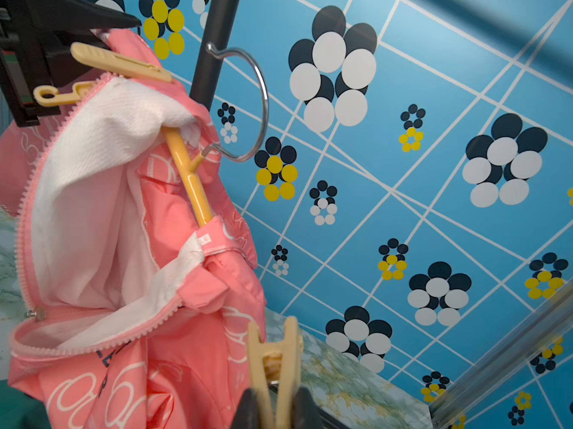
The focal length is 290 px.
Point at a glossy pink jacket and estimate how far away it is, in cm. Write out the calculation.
Pixel: (158, 389)
Endpoints: (24, 302), (254, 273)
Apparent span = sqrt((254 - 24)^2 + (302 - 273)^2) = 232 px
Actual span: about 15.6 cm
Distance = focal length * actual span / apparent span = 290 * 15.6 / 232 = 19.5 cm
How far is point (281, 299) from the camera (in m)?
0.690
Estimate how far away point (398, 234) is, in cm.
56.5
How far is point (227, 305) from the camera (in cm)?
18.0
